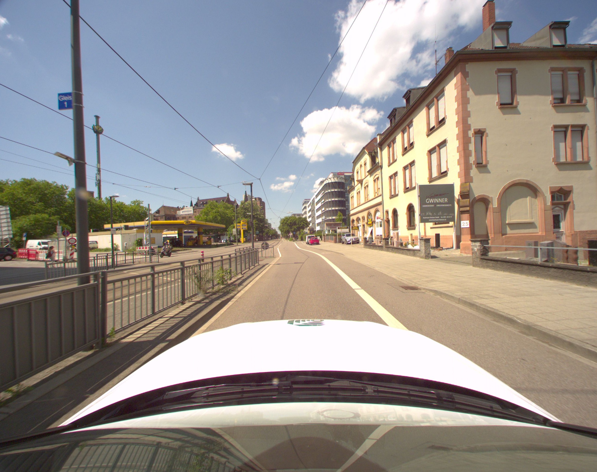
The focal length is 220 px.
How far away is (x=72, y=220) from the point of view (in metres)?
65.1

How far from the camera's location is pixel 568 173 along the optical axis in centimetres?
1302

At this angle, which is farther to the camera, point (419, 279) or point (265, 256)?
point (265, 256)

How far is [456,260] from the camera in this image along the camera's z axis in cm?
1037

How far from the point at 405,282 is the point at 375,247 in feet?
41.9

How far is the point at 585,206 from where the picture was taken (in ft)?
42.8

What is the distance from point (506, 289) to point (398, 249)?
9951 millimetres

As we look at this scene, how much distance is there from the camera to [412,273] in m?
8.26

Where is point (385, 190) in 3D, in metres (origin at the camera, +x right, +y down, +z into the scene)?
(9.01, -4.67, 24.21)

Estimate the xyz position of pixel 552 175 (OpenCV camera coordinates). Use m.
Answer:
(14.55, -3.41, 13.00)

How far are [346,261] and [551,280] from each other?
8.80 metres

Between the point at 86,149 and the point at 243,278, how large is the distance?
596 centimetres

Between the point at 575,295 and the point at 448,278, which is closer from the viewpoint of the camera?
the point at 575,295

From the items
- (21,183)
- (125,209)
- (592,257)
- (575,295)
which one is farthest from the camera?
(125,209)

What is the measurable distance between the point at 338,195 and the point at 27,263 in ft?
225

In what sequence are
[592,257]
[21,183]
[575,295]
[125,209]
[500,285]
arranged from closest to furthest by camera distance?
1. [575,295]
2. [500,285]
3. [592,257]
4. [21,183]
5. [125,209]

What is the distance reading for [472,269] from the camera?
314 inches

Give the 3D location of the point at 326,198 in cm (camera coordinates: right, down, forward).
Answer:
(843, -1256, 7799)

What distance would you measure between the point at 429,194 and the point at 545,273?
25.9 feet

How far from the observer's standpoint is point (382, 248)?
58.7ft

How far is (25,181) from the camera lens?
191 feet

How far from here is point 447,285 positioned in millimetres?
6165

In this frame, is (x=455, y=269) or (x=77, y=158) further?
(x=455, y=269)
